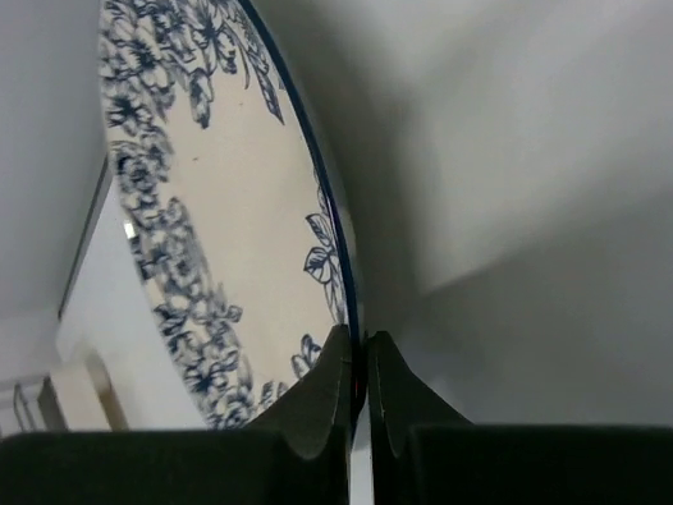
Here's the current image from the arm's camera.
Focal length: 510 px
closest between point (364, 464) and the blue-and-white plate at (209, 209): point (364, 464)
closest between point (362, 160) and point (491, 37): point (491, 37)
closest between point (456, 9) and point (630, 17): point (630, 17)
